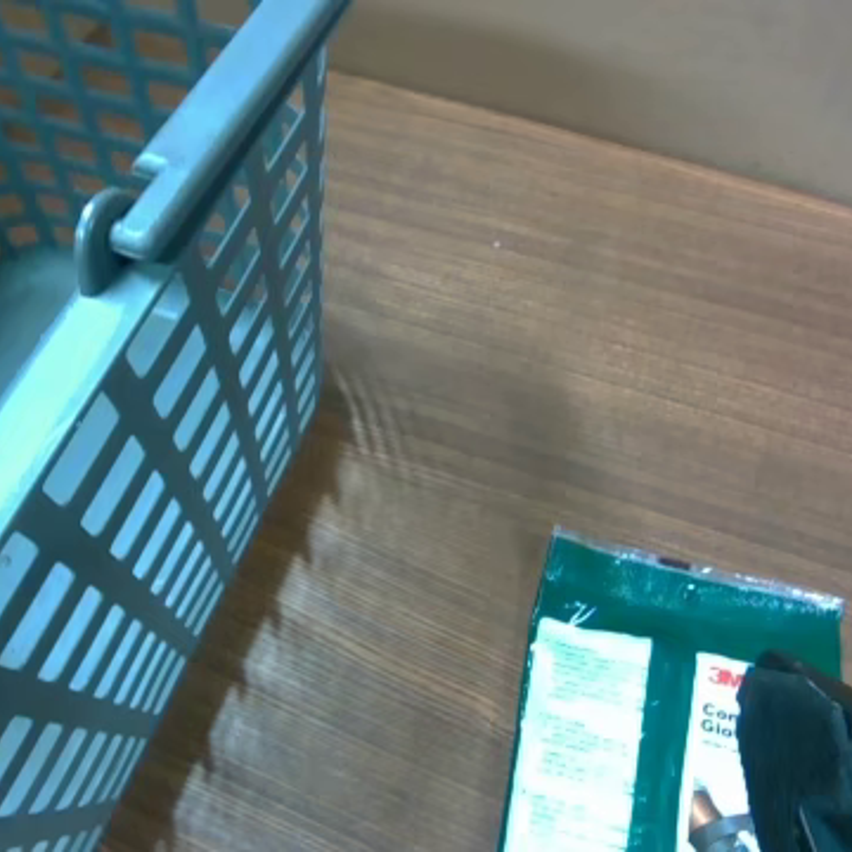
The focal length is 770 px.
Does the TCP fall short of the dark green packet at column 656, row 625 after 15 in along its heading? No
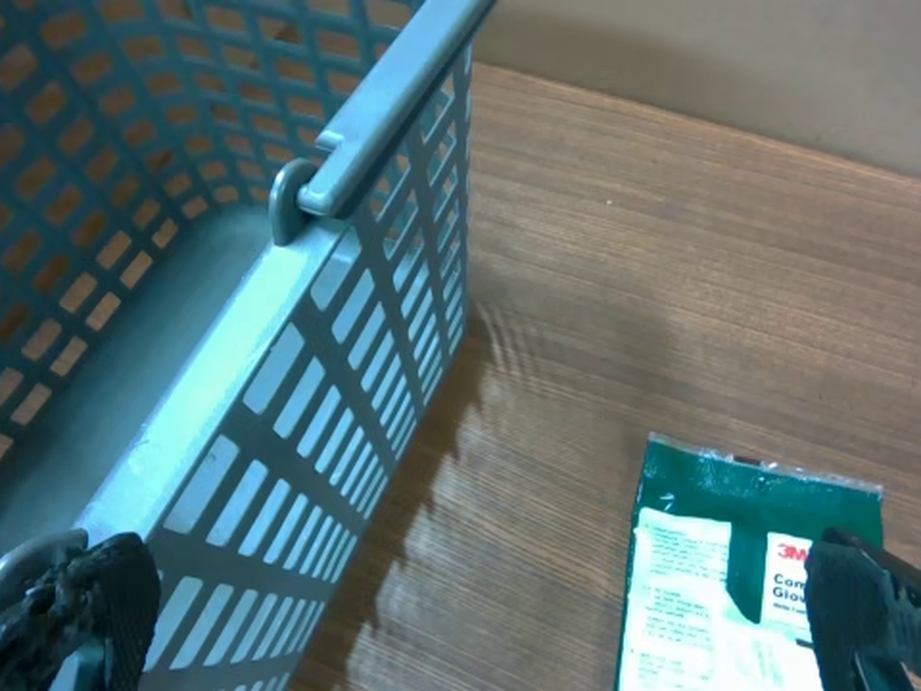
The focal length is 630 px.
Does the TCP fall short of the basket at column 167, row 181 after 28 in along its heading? No
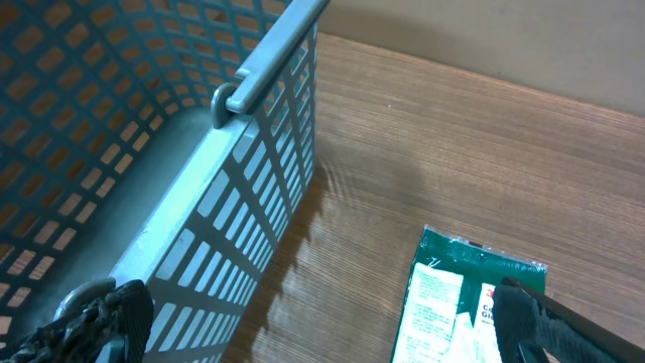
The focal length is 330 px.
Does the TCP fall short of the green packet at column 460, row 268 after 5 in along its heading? Yes
